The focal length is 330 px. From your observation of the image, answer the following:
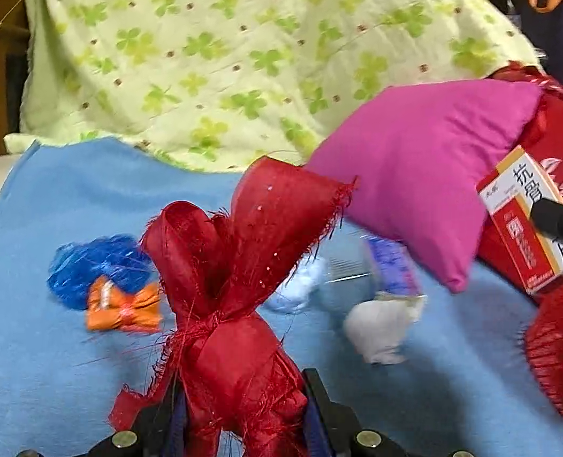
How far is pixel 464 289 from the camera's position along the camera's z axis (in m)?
0.410

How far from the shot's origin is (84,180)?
0.494 meters

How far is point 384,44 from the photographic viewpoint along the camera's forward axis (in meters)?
0.716

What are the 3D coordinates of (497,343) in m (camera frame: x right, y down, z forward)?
(0.262, 0.118, 0.311)

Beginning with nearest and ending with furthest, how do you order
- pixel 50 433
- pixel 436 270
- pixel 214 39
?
1. pixel 50 433
2. pixel 436 270
3. pixel 214 39

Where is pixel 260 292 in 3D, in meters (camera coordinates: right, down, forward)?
(-0.007, 0.022, 0.110)

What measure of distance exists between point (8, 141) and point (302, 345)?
2.744ft

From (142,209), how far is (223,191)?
152mm

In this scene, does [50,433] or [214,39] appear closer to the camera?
[50,433]

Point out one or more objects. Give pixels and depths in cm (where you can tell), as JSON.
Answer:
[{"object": "orange wrapper", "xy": [122, 307], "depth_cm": 25.1}, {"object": "white crumpled tissue", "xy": [382, 323], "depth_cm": 25.2}, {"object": "frayed red ribbon bow", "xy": [237, 312], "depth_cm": 10.9}, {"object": "box", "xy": [521, 226]}, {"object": "green clover-print cloth", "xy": [232, 34], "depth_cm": 87.0}, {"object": "pink cushion", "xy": [419, 173], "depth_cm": 42.6}]

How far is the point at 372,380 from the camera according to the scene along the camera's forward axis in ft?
0.786

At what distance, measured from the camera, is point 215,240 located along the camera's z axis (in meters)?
0.116

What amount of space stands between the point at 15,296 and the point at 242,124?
0.727 m

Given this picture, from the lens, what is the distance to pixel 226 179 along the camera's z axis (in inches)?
25.87

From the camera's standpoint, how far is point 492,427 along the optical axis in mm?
203

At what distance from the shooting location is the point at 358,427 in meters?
0.076

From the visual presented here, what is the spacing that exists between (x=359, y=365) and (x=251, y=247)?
0.195 metres

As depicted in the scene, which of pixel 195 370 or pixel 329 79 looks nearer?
pixel 195 370
